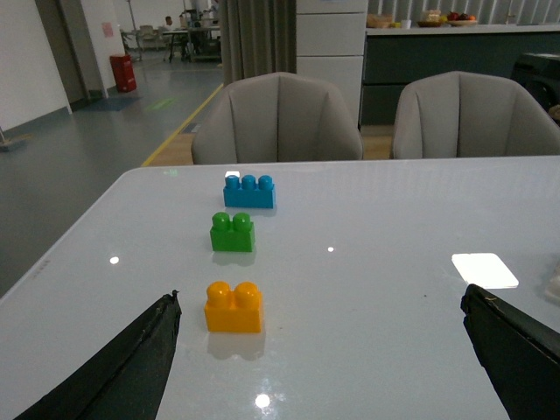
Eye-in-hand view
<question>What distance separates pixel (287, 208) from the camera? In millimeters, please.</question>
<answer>Roughly 680mm from the viewpoint.</answer>
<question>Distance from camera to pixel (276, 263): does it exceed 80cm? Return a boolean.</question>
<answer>false</answer>
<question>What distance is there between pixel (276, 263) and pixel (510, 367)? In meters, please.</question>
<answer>Roughly 0.457m in a straight line.</answer>
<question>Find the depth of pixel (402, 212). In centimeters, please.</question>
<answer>Approximately 66.0cm.</answer>
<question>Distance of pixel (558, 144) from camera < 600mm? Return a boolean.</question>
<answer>false</answer>
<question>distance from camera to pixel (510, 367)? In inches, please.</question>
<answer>3.2in, roughly.</answer>
